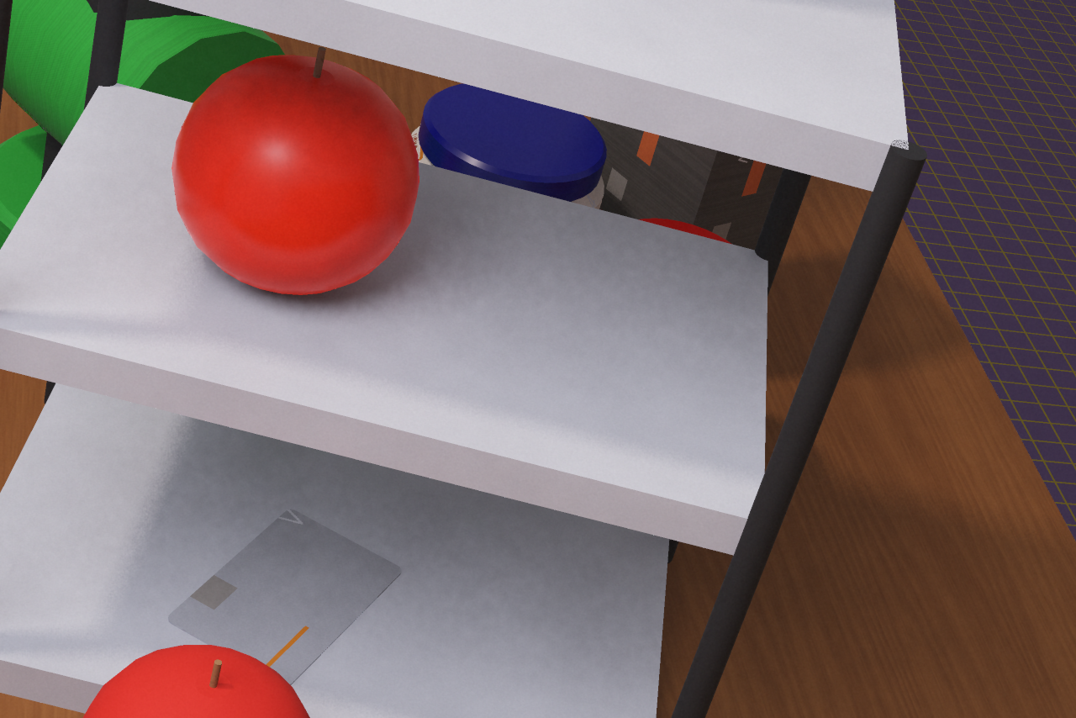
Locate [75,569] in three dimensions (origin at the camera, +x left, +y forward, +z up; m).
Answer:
(0.172, 0.800, -0.078)

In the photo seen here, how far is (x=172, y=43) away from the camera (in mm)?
890

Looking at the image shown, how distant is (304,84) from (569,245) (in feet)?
0.476

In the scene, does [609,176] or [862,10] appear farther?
[609,176]

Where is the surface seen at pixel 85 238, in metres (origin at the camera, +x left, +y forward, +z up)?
(0.153, 0.727, 0.041)

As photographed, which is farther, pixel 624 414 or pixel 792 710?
pixel 792 710

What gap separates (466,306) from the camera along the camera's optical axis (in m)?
0.749

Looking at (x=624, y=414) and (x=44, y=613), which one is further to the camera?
(x=44, y=613)

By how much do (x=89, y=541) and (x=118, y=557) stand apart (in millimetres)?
13

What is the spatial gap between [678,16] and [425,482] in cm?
30.4

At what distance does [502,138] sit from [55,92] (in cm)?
19.2

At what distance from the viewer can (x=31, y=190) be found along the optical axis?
3.161 ft

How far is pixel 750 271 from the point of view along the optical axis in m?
0.815

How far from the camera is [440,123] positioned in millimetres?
921

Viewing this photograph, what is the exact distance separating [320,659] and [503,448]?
15.0cm

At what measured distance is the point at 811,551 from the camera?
94.4cm

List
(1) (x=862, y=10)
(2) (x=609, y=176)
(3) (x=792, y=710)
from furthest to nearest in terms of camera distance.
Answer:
(2) (x=609, y=176) > (3) (x=792, y=710) > (1) (x=862, y=10)

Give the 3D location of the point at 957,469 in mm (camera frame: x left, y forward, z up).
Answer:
(-200, 1023, -53)

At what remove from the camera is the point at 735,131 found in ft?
2.010

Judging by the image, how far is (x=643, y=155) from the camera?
3.208 feet

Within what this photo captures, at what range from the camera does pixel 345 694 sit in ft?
2.563

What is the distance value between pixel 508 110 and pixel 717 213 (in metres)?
0.106

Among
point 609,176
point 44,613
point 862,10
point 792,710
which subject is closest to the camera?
point 862,10
